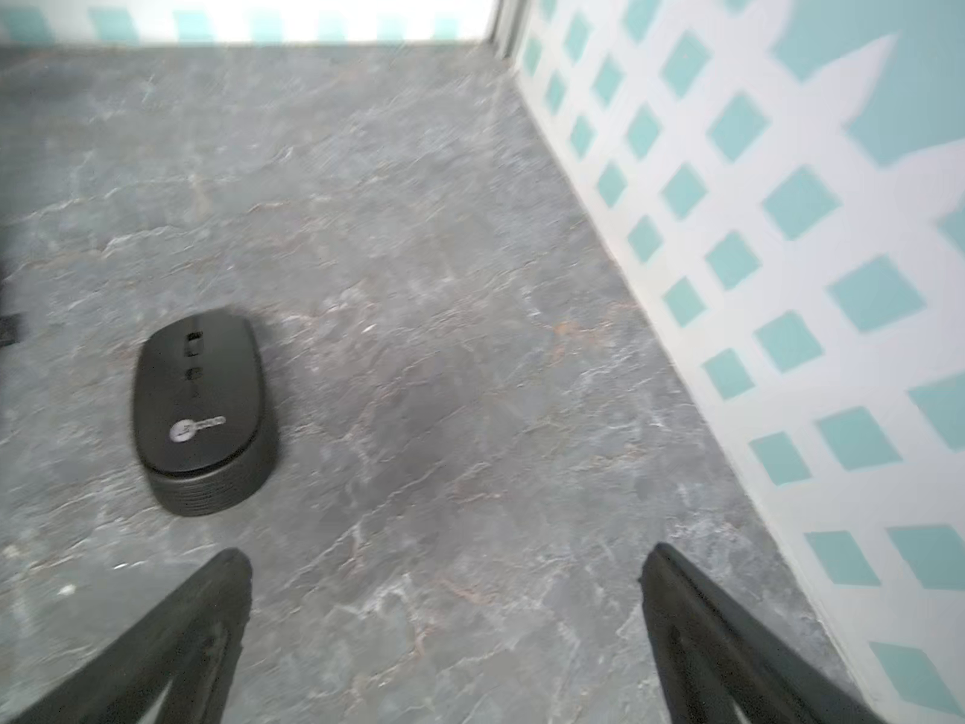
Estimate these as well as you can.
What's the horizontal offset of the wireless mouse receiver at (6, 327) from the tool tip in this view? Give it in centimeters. left by 22.9 cm
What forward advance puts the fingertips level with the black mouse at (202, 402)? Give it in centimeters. 9.8 cm
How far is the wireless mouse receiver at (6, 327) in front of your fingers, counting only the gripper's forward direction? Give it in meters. 0.128 m
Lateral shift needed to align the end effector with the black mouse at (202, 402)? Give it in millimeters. left by 116 mm
